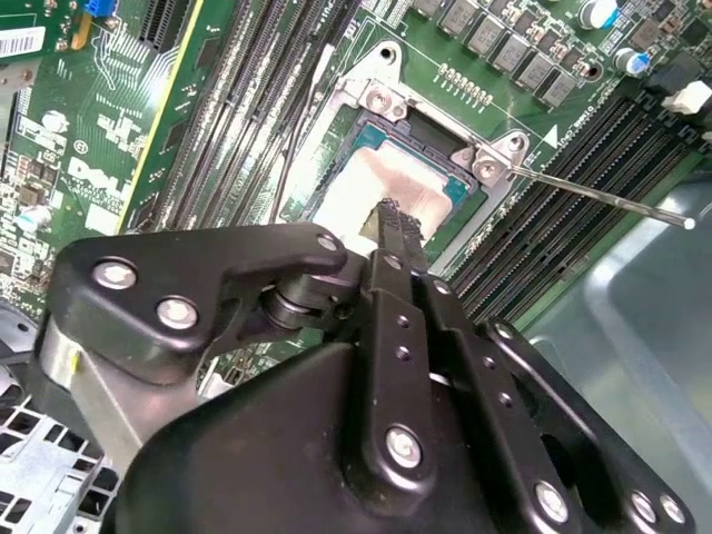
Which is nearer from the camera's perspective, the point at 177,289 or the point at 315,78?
the point at 177,289

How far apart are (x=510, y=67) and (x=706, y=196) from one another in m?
0.089

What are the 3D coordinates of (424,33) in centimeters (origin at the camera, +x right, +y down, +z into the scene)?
(2.3, -7.5, 14.2)

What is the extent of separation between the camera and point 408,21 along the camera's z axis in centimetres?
14.0

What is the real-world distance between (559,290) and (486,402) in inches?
5.05

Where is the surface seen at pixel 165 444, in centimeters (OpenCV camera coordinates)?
(-2.3, 2.2, 5.4)

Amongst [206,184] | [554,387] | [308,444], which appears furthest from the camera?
[206,184]

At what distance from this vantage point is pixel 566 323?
0.615ft

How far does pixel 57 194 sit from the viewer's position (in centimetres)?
17.8

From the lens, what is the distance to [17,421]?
0.774 feet

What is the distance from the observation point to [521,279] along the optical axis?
0.188 meters

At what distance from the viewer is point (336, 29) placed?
0.465 ft

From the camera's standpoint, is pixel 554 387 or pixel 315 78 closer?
pixel 554 387

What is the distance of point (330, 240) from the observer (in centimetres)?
11.4

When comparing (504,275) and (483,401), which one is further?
(504,275)

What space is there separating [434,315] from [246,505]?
6.9 cm

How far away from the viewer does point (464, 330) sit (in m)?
0.103

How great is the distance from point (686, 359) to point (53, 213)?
9.46 inches

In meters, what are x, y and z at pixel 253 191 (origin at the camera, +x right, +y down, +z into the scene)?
(-0.039, -0.028, 0.172)

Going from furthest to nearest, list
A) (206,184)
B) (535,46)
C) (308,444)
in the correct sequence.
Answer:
(206,184), (535,46), (308,444)

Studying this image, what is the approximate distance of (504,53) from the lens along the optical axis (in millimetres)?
139

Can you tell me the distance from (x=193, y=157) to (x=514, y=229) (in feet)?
0.414

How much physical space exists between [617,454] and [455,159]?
4.21 inches
